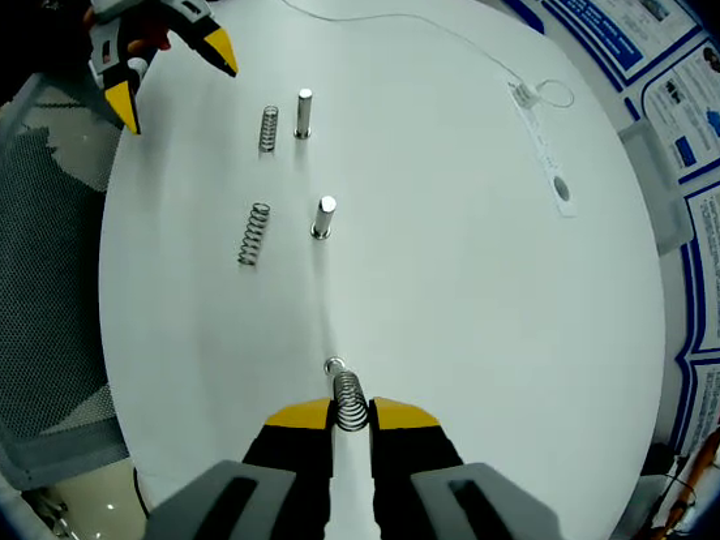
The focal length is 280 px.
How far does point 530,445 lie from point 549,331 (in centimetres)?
14.6

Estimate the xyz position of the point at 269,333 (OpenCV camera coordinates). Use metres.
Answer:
(-0.072, 0.051, 0.208)

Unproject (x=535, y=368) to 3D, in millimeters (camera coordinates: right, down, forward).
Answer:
(204, 114, 258)

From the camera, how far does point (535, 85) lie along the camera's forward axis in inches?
15.15

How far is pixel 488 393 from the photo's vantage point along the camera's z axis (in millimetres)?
239

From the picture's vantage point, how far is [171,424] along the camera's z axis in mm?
171

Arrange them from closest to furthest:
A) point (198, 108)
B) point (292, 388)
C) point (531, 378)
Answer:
point (292, 388) → point (198, 108) → point (531, 378)

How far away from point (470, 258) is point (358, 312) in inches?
4.94

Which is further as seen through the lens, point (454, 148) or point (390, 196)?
point (454, 148)

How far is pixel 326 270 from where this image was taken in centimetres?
22.7

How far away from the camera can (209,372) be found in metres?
0.19

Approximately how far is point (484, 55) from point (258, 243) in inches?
20.44

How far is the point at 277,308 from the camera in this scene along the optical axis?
0.697 ft

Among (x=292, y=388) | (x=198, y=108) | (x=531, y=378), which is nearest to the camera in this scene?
(x=292, y=388)

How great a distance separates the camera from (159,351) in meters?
0.18

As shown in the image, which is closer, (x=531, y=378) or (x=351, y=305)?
(x=351, y=305)

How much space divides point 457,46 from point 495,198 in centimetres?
32.3

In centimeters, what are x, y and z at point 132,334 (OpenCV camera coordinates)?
(-20.1, 5.8, 17.8)

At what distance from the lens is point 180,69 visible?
230 mm

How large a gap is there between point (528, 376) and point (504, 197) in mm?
210

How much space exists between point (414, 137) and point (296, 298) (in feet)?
0.68

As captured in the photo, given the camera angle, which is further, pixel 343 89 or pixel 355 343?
pixel 343 89

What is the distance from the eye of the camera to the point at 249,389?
0.641 feet
